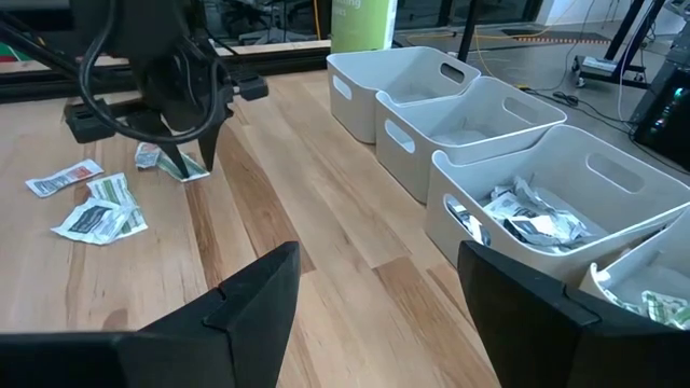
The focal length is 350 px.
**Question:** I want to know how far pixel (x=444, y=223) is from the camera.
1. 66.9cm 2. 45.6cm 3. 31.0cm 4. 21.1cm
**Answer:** 3

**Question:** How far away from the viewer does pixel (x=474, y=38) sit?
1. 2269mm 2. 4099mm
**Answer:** 2

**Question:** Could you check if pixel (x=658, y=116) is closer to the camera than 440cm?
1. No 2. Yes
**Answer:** 2

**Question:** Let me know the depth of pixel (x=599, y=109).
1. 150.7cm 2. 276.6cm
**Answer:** 2

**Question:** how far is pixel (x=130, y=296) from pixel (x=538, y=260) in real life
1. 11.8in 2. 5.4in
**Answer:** 1

